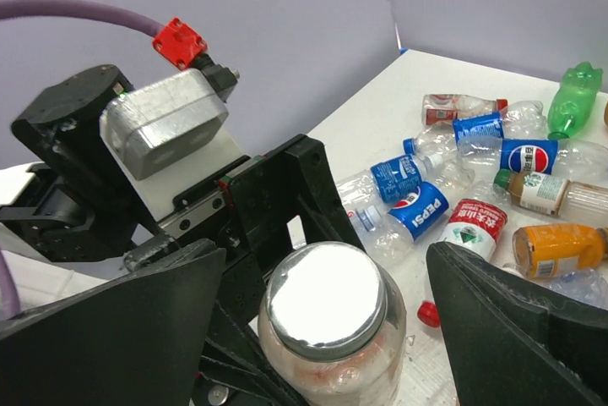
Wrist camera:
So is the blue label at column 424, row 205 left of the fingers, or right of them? right
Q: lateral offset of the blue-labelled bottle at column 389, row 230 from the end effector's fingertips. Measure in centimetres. 9.2 cm right
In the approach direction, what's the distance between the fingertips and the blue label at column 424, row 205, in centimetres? about 26.0 cm
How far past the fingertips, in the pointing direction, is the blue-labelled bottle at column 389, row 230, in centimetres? about 24.1 cm
